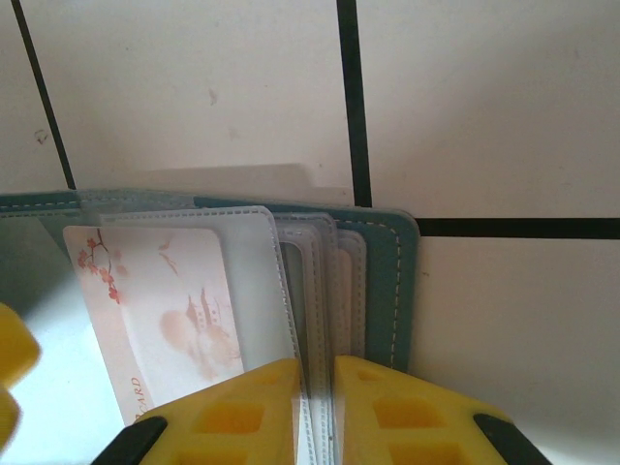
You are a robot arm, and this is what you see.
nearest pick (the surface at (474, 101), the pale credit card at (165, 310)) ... The surface at (474, 101)
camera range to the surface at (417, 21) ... 6.9 cm
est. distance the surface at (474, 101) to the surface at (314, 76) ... 3.2 cm
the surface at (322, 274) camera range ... 8.5 cm
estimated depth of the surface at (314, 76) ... 8.0 cm
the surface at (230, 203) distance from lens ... 9.9 cm
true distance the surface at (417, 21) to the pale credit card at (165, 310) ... 9.0 cm
